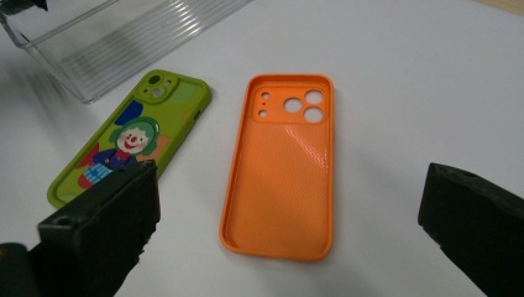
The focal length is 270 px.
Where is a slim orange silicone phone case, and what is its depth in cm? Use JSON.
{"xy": [277, 213], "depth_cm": 18.6}
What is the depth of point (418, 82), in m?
0.226
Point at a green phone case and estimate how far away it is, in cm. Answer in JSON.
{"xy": [145, 130], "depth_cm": 22.9}
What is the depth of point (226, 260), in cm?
17.7
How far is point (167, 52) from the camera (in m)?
0.295
